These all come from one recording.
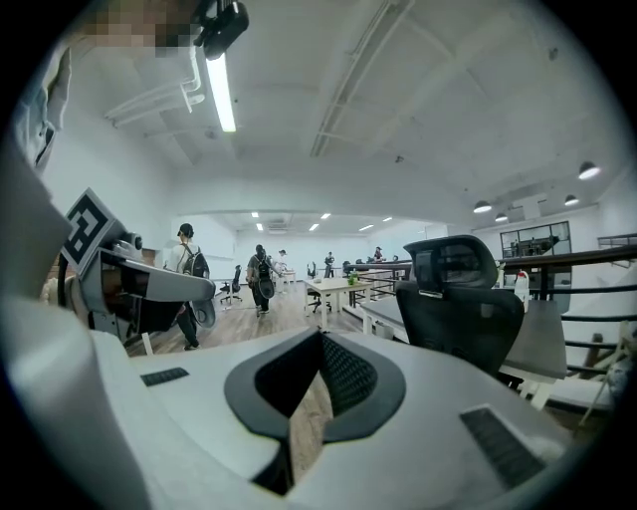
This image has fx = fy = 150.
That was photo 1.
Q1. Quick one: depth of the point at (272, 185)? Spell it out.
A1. Two hundred sixty-three centimetres

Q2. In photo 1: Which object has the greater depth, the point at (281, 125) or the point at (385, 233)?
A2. The point at (385, 233)

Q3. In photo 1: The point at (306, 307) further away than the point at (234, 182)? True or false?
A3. True

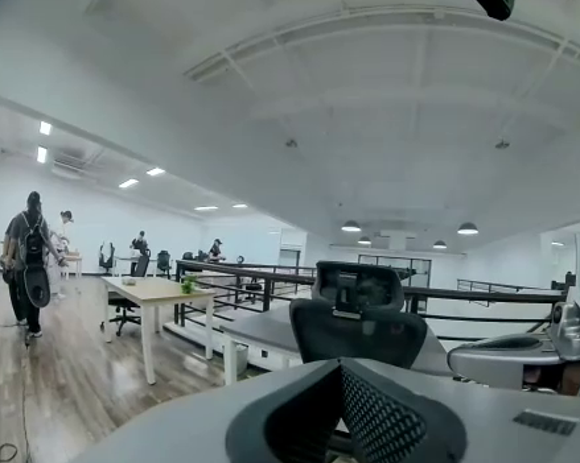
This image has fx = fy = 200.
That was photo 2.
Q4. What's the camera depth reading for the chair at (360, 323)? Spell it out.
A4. Sixty centimetres

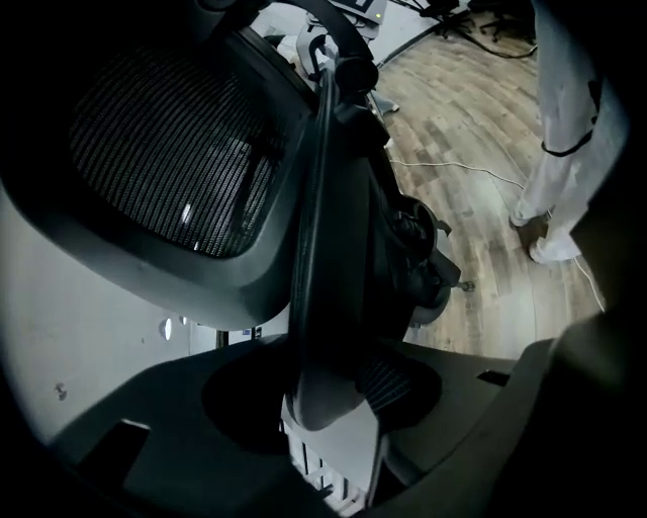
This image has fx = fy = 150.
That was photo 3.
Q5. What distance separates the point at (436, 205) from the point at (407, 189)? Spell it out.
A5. Twenty-eight centimetres

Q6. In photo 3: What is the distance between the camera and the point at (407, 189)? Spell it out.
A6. One hundred five centimetres

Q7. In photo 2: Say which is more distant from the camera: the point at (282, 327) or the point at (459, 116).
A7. The point at (459, 116)

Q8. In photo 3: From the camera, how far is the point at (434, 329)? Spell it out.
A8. Seventy-seven centimetres

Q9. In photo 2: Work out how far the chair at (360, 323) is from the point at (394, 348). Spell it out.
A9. Fifteen centimetres

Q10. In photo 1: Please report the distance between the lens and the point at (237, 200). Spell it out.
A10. Two hundred forty-six centimetres

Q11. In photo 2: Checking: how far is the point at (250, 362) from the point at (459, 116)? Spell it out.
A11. Four hundred fourteen centimetres

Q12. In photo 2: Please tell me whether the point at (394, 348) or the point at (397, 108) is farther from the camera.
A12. The point at (397, 108)

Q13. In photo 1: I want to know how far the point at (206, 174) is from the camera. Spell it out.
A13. Two hundred thirty-two centimetres

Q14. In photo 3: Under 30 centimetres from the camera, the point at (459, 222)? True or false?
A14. False

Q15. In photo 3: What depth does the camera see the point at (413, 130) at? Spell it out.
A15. One hundred three centimetres

